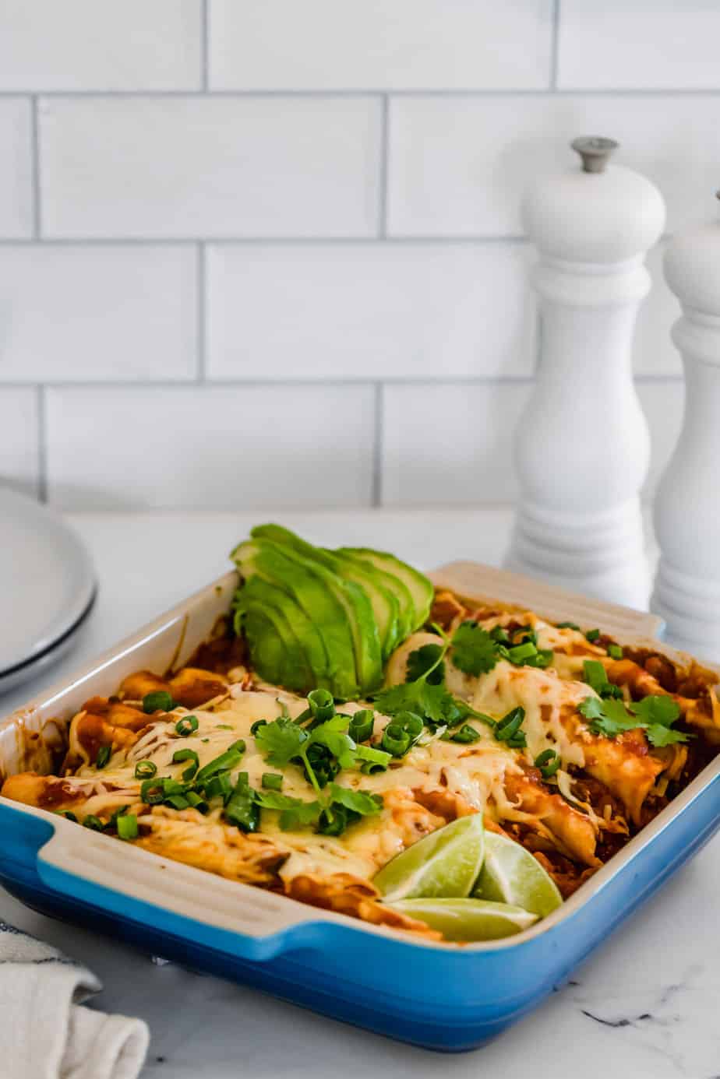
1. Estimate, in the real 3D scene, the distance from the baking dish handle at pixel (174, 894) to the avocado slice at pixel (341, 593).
It comes to 219 mm.
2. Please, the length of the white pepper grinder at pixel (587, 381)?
It's 196 mm long.
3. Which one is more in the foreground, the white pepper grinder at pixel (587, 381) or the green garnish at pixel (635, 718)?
The green garnish.
